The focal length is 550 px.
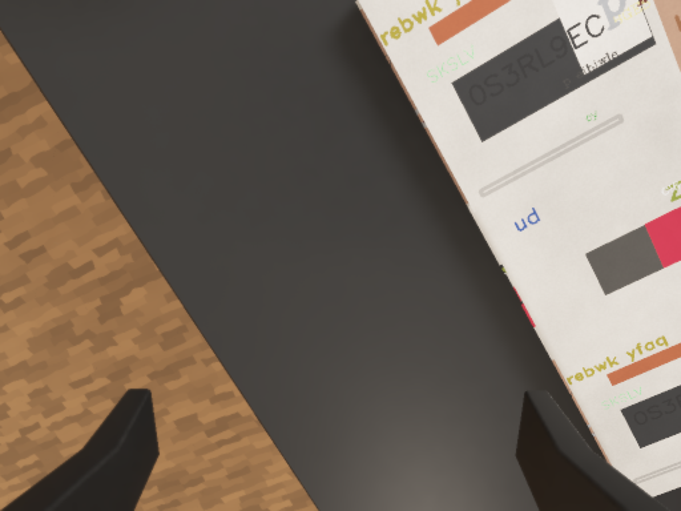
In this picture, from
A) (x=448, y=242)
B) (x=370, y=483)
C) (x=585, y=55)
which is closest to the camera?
(x=585, y=55)

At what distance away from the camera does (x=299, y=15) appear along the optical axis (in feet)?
0.633

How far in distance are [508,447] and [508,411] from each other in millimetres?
20

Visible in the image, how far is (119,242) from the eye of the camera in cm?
111.1

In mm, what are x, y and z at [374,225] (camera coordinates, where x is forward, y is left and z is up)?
(221, -13, 12)

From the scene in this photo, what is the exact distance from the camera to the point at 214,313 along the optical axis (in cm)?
23.9

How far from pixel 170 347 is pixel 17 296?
13.18 inches

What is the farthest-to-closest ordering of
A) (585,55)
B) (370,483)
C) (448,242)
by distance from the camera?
(370,483) > (448,242) > (585,55)

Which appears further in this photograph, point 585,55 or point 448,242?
point 448,242

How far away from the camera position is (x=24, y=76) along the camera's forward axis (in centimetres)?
99.7

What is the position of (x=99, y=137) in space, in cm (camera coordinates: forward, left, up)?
(21.3, 9.3, 4.5)

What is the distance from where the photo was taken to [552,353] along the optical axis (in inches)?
8.76

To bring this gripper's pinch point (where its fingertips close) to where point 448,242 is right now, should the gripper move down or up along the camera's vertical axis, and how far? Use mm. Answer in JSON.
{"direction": "up", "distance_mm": 45}

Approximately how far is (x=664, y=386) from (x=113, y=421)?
21.0cm

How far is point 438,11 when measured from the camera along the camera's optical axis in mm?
178

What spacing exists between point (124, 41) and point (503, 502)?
0.860ft

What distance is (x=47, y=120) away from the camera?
3.362 ft

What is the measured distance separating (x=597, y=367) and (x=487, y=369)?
0.044 meters

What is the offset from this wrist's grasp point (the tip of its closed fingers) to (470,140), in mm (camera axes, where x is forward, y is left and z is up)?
(60, -46, 80)

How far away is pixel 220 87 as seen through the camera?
20.4 centimetres

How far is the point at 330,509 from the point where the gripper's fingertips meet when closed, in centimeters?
16.9

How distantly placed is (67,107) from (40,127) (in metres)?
0.956

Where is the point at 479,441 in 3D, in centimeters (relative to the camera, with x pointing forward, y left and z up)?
(25.8, -6.5, -8.6)

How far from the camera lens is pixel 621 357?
0.727ft
